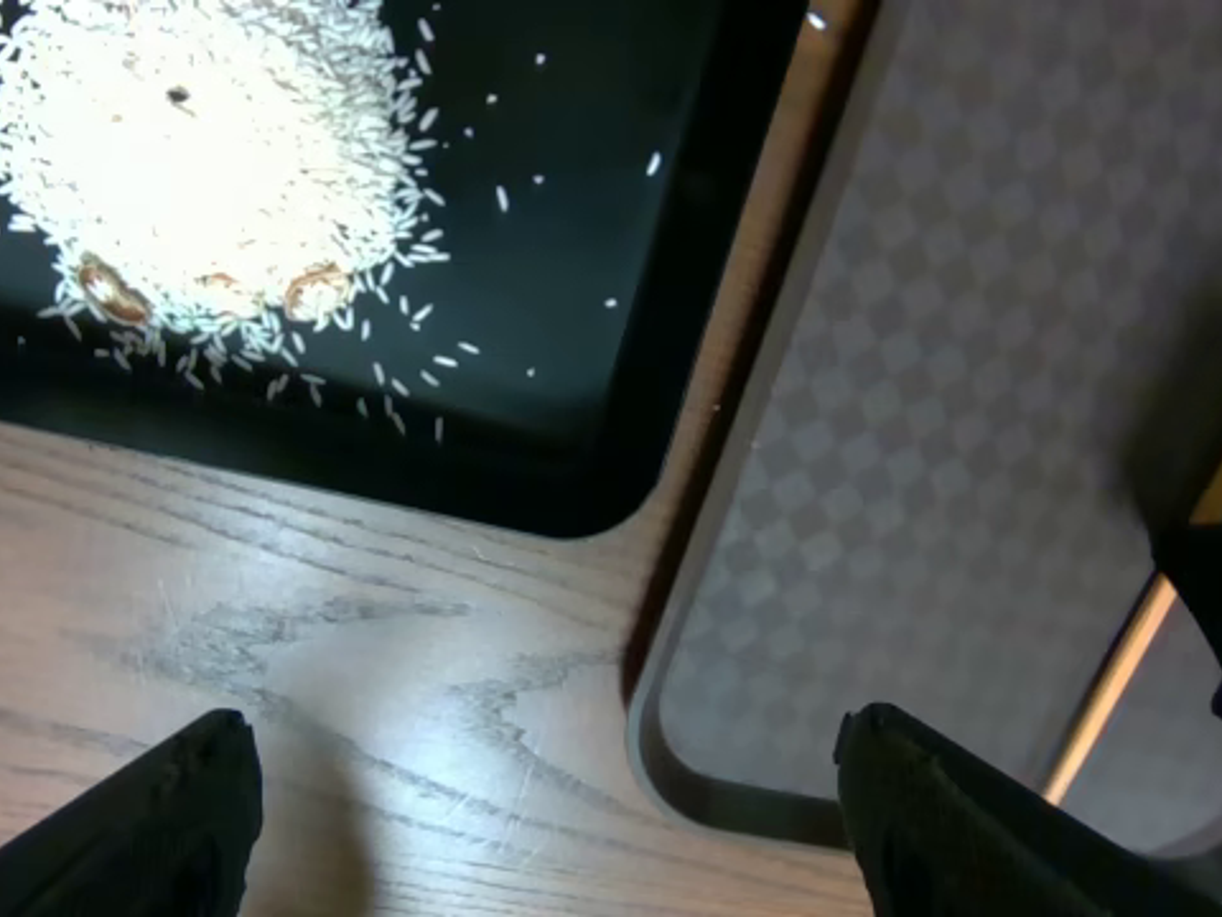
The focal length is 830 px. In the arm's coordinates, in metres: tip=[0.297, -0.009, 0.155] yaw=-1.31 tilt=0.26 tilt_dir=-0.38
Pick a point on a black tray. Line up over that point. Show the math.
Black tray: pixel (658, 75)
Going straight down, the gripper lands at: (456, 440)
Gap right in the picture ~ 0.058 m
Gap up in the picture ~ 0.105 m
Picture right, in the arm's axes = (cos(yaw), sin(yaw)) = (cos(-1.31), sin(-1.31)) = (0.258, -0.966)
Picture up, in the arm's axes = (-sin(yaw), cos(yaw)) = (0.966, 0.258)
Move = gap right * picture right + gap up * picture up = 0.058 * (0.258, -0.966) + 0.105 * (0.966, 0.258) = (0.116, -0.029) m
New position = tip + move = (0.297, -0.009) + (0.116, -0.029) = (0.413, -0.038) m
Length of the move = sqrt(0.116**2 + (-0.029)**2) = 0.120 m
Lined up to begin with (within 0.02 m)? 0.120 >= 0.02, so no
